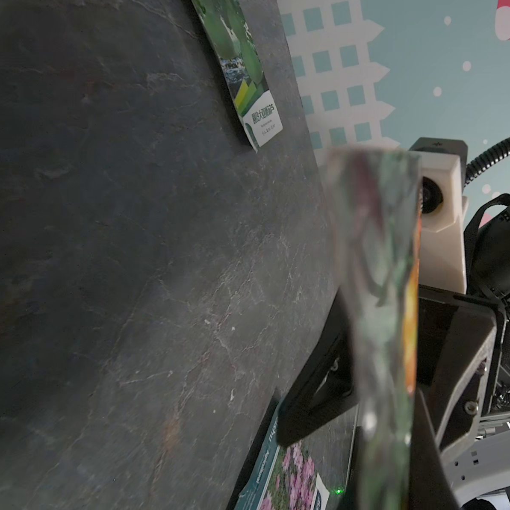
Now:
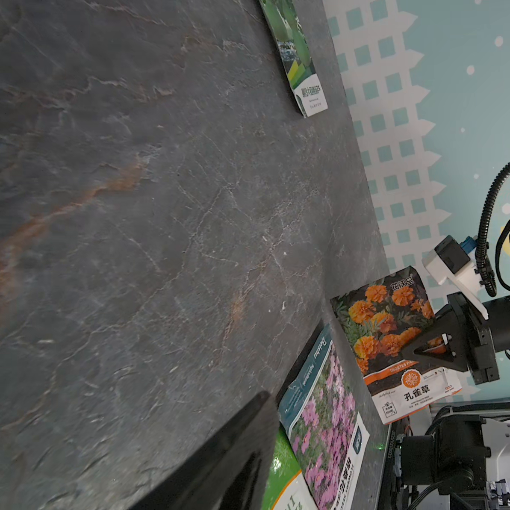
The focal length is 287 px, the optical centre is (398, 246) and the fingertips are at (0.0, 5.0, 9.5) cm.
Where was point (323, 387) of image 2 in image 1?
[280, 472]
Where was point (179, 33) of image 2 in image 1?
[79, 79]
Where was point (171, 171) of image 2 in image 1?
[69, 287]
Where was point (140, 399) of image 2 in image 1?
out of view
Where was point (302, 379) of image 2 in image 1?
[255, 477]
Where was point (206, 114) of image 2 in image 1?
[124, 185]
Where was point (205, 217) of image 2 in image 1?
[123, 331]
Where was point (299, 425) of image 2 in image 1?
out of view
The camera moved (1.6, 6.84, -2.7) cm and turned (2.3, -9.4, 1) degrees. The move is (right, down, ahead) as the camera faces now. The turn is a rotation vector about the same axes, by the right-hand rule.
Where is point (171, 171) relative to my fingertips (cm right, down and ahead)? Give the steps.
Same point in image 1: (69, 287)
Lens distortion: small
Without the rotation = (69, 287) rotated by (-2.3, 9.4, -1) degrees = (161, 296)
Disparity in y = 296 - 171 = 125 px
Pixels from centre = 296 - 246 = 50 px
Depth = (focal length × move down - pixels from centre × move ahead) / disparity = (287 × 6.84 - 50 × (-2.7)) / 125 = (1963.08 - (-135)) / 125 = 2098.08 / 125 = 16.8 cm
Right of the camera ≈ -13.4 cm
Down from the camera ≈ -4.1 cm
From the fingertips = (right, down, depth) - fingertips = (-13.4, -4.1, 16.8) - (0.0, 5.0, 9.5) = (-13.4, -9.1, 7.3) cm
Would the fingertips close on that exact spot? no
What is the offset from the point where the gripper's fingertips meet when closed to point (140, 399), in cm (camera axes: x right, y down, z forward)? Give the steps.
Same point in image 1: out of view, so can't triangulate
Depth ≈ 14.3 cm
Right of the camera ≈ -12.9 cm
Down from the camera ≈ 7.2 cm
From the fingertips = (right, down, depth) - fingertips = (-12.9, 7.2, 14.3) - (0.0, 5.0, 9.5) = (-12.9, 2.2, 4.8) cm
Would the fingertips close on that exact spot? no
